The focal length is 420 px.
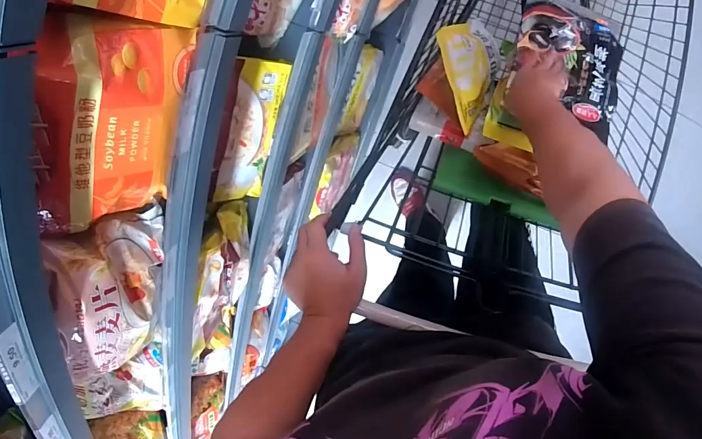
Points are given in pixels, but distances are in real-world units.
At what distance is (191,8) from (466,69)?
0.564 metres

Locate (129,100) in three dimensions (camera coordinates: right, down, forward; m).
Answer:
(-0.201, -0.095, 0.327)

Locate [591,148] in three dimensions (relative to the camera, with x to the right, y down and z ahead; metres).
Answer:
(0.263, -0.070, 0.403)

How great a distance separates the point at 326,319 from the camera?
22.35 inches

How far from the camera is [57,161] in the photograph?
0.299 m

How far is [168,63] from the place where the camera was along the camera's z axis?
13.76 inches

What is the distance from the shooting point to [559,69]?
2.301ft

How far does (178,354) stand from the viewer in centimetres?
66.2

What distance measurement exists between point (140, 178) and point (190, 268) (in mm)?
227

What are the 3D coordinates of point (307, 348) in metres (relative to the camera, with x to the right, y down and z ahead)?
(-0.060, 0.175, 0.546)

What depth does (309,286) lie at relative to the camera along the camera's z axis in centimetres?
57.4

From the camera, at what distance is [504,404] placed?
0.289 meters

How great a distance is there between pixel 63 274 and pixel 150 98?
0.653 ft

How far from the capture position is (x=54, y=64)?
0.272 meters

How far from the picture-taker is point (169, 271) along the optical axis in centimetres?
55.1
